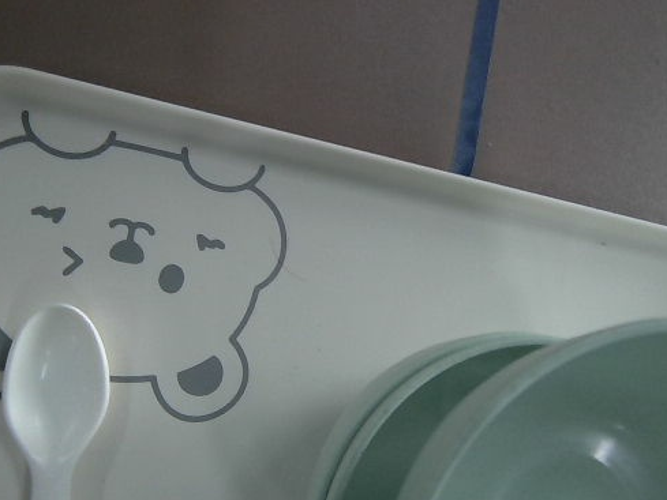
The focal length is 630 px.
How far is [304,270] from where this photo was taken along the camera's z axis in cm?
24.5

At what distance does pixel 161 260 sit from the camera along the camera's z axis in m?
0.23

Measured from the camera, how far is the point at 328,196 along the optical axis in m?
0.25

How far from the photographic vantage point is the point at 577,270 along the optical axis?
278mm

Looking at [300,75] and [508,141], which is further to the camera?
[508,141]

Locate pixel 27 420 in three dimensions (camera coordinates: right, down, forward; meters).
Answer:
(-0.101, 0.057, 0.210)

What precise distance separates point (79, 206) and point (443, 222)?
5.51 inches

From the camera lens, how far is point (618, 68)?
0.946ft

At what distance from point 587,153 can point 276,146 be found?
0.14 meters

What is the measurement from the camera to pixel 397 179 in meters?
0.25

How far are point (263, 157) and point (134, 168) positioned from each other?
4.7 centimetres

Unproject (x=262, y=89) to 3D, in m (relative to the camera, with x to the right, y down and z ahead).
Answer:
(-0.027, -0.062, 0.244)

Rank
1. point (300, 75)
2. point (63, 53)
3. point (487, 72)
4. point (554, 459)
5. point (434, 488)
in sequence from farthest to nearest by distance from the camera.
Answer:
point (487, 72), point (300, 75), point (63, 53), point (554, 459), point (434, 488)

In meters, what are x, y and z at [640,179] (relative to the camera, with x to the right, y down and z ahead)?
(0.141, -0.033, 0.291)

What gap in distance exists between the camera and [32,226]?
0.22 meters

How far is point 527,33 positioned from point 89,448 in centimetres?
24.2

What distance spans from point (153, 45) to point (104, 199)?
60 mm

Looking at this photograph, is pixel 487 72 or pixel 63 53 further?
pixel 487 72

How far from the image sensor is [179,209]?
0.23m

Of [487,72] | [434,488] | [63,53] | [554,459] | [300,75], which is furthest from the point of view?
[487,72]

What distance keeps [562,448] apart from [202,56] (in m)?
0.18

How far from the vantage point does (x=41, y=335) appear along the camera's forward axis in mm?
211
